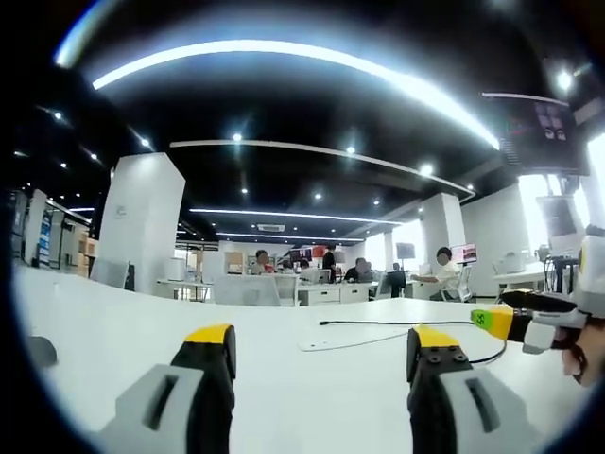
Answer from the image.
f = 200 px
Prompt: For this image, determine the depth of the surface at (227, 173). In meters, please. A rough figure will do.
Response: Approximately 3.5m

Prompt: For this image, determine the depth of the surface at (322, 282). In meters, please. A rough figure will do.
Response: Approximately 3.4m

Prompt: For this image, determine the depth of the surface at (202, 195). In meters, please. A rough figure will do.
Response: Approximately 4.2m

